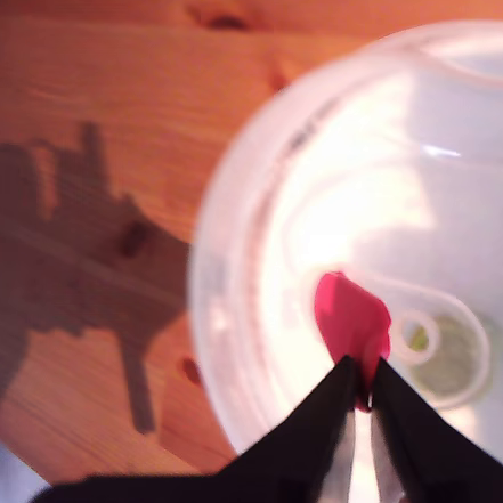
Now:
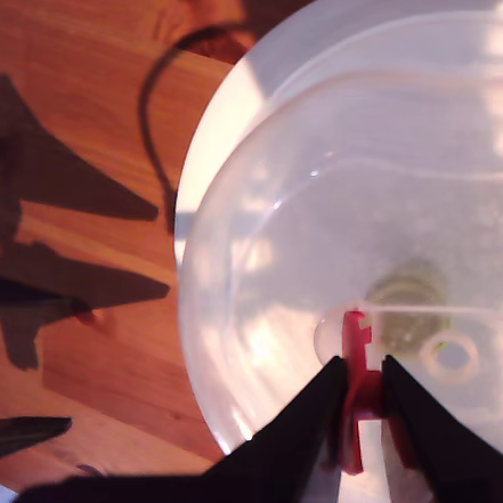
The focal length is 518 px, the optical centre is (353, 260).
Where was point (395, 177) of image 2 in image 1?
[447, 228]
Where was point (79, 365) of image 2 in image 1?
[187, 424]
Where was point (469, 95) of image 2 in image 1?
out of view
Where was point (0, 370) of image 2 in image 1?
[128, 428]
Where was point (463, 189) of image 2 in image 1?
out of view
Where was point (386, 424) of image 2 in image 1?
on the gripper
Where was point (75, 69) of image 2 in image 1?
[199, 165]
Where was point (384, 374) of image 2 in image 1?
on the gripper
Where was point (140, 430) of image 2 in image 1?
hidden
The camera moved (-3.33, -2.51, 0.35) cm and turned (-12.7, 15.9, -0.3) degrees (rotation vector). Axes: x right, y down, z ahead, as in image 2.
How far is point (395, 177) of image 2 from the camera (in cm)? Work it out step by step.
Same point in image 1: (447, 228)
Lens distortion: small
Without the rotation = (447, 228) rotated by (12.7, -15.9, 0.3) degrees = (303, 110)
Parallax in x = 303 - 395 = -92 px
Pixels from centre = 303 - 353 = -50 px
Depth = (focal length * move right - pixels from centre * move ahead) / parallax = (518 * (-3.33) - (-50) * 0.35) / (-92) = (-1724.94 - (-17.5)) / (-92) = -1707.44 / (-92) = 18.6 cm
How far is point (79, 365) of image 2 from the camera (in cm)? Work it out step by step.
Same point in image 1: (187, 424)
Lens distortion: small
Without the rotation = (187, 424) rotated by (12.7, -15.9, 0.3) degrees = (20, 316)
Parallax in x = 20 - 79 = -59 px
Pixels from centre = 20 - 353 = -333 px
Depth = (focal length * move right - pixels from centre * move ahead) / parallax = (518 * (-3.33) - (-333) * 0.35) / (-59) = (-1724.94 - (-116.55)) / (-59) = -1608.39 / (-59) = 27.3 cm
